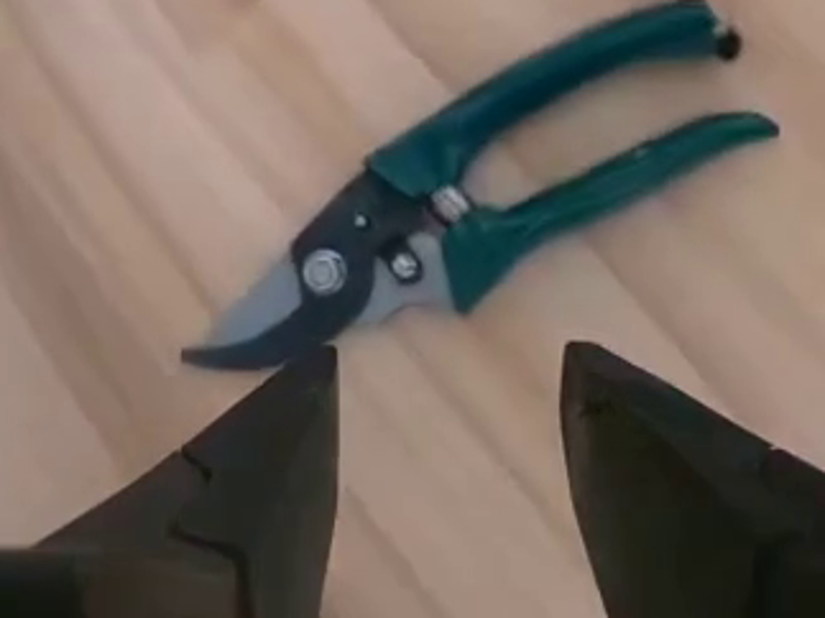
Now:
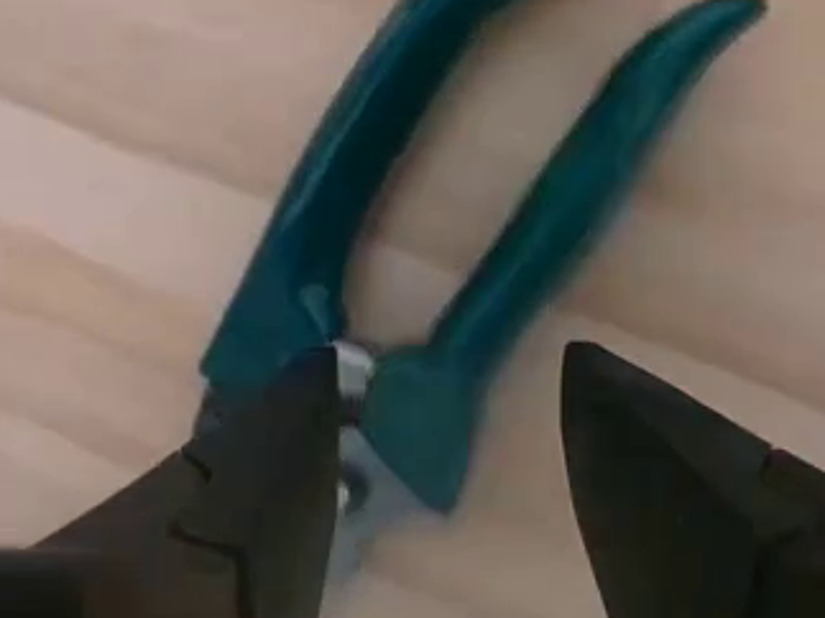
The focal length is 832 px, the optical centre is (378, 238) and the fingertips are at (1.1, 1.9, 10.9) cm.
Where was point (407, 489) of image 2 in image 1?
[446, 289]
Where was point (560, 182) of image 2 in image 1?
[619, 167]
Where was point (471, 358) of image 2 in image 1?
[516, 239]
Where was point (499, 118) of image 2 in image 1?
[603, 117]
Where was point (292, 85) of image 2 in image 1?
[499, 33]
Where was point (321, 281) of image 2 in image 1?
[462, 147]
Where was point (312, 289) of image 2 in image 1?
[455, 148]
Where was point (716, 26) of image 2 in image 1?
[748, 130]
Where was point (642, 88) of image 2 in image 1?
[692, 141]
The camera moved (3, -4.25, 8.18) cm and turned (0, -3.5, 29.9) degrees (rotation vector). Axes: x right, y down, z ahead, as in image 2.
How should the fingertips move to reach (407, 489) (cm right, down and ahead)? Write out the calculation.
In image 1: (446, 289)
Lens distortion: small
With the camera's turn undone = (446, 289) rotated by (0, 3.5, -29.9) degrees = (512, 235)
Shift in y = 235 - 489 = -254 px
Pixels from centre = 235 - 238 = -3 px
Depth = (focal length * move down - pixels from centre * move ahead) / shift = (832 * (-4.25) - (-3) * 8.18) / (-254) = (-3536 - (-24.54)) / (-254) = -3511.46 / (-254) = 13.8 cm
Right of the camera = (x - centre x) * depth / focal length = (407 - 378) * 13.8 / 832 = 0.5 cm
Down from the camera = (y - centre y) * depth / focal length = (489 - 238) * 13.8 / 832 = 4.2 cm
Offset = (right, down, depth) - fingertips = (0.5, 4.2, 13.8) - (1.1, 1.9, 10.9) = (-0.6, 2.3, 2.9) cm
Between the fingers? no
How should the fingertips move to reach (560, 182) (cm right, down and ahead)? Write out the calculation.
In image 1: (619, 167)
Lens distortion: small
With the camera's turn undone = (619, 167) rotated by (0, 3.5, -29.9) degrees = (604, 40)
Shift in y = 40 - 182 = -142 px
Pixels from centre = 40 - 238 = -198 px
Depth = (focal length * move down - pixels from centre * move ahead) / shift = (832 * (-4.25) - (-198) * 8.18) / (-142) = (-3536 - (-1619.64)) / (-142) = -1916.36 / (-142) = 13.5 cm
Right of the camera = (x - centre x) * depth / focal length = (560 - 378) * 13.5 / 832 = 3.0 cm
Down from the camera = (y - centre y) * depth / focal length = (182 - 238) * 13.5 / 832 = -0.9 cm
Offset = (right, down, depth) - fingertips = (3.0, -0.9, 13.5) - (1.1, 1.9, 10.9) = (1.9, -2.8, 2.6) cm
Between the fingers? no
